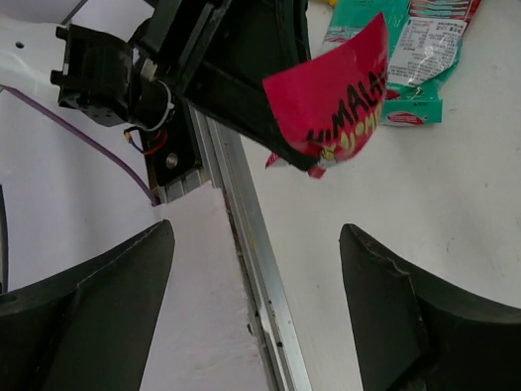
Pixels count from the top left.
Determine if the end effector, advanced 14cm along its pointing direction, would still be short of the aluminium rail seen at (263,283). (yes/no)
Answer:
no
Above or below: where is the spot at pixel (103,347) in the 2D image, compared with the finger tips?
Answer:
below
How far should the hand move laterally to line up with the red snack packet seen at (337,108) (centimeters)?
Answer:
3.6 to the right
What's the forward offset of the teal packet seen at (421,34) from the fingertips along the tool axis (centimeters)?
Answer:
22.0
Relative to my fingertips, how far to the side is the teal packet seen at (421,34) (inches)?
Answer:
5.0 to the right
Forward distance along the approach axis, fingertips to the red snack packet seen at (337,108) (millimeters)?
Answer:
61
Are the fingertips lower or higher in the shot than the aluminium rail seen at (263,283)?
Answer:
higher
